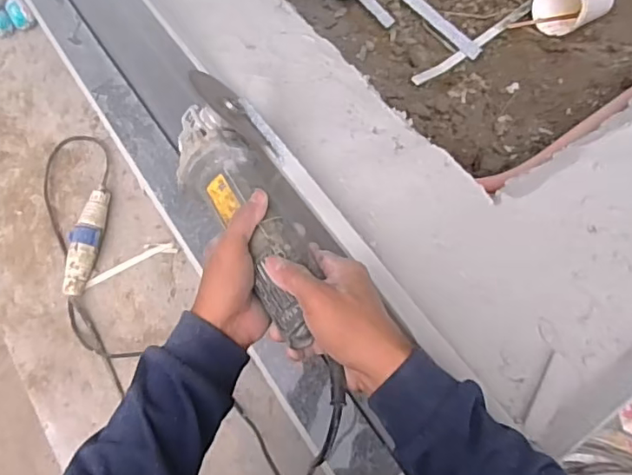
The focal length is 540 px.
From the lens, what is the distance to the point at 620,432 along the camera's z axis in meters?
1.33

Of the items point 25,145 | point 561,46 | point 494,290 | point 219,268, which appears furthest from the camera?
point 25,145

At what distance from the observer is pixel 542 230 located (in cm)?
55.8

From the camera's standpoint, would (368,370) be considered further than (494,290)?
No

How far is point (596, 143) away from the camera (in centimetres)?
60.4

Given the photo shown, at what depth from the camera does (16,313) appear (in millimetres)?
940

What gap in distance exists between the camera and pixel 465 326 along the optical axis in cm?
51.4

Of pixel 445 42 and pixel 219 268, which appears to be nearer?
pixel 219 268

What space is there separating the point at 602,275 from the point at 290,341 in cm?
30.2

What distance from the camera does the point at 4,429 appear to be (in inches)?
54.02

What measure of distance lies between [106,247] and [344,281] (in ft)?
2.35

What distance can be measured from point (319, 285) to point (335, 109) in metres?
0.27

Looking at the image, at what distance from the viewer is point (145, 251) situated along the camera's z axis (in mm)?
976

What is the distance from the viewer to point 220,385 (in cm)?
43.2

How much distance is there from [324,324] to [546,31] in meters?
0.67

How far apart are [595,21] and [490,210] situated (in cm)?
49.3

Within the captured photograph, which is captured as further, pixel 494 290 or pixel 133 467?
pixel 494 290

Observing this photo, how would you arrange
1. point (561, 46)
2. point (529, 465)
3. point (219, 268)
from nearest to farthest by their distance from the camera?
point (529, 465) < point (219, 268) < point (561, 46)

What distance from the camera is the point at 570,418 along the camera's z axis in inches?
18.45

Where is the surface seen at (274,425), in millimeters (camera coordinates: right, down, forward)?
(-70, 301, 889)

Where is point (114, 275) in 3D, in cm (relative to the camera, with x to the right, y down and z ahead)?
(-37.2, 7.0, 96.3)

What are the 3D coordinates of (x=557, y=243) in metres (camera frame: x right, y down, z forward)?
(0.228, 0.004, 0.553)

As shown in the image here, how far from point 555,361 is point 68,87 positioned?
1061 millimetres
